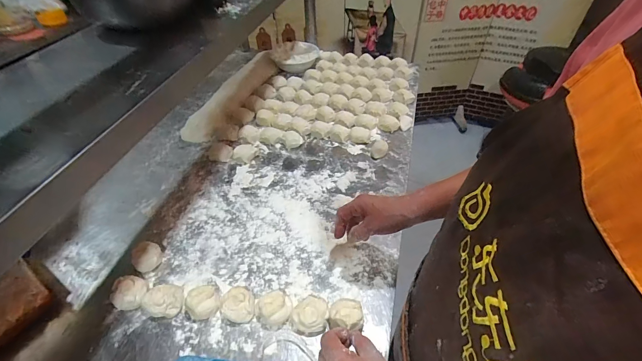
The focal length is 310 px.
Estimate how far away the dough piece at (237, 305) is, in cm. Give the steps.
Edge pixels: (237, 286), (237, 323)
Real size ≈ 6.1 cm
Size in the image = 323 - 286 = 37 px
Depth = focal length × real size / size in the image = 310 × 6.1 / 37 = 51.1 cm
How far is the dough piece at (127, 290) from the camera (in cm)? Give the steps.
Edge pixels: (111, 288), (148, 287)
Real size ≈ 6.2 cm
Size in the image = √((148 - 111)² + (288 - 287)²) = 37 px
Depth = focal length × real size / size in the image = 310 × 6.2 / 37 = 51.9 cm
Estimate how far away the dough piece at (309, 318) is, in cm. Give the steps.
Edge pixels: (309, 295), (309, 336)
Real size ≈ 6.4 cm
Size in the image = 336 - 295 = 41 px
Depth = focal length × real size / size in the image = 310 × 6.4 / 41 = 48.4 cm
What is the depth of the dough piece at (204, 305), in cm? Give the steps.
Edge pixels: (202, 285), (202, 320)
Real size ≈ 5.8 cm
Size in the image = 320 - 285 = 35 px
Depth = focal length × real size / size in the image = 310 × 5.8 / 35 = 51.4 cm
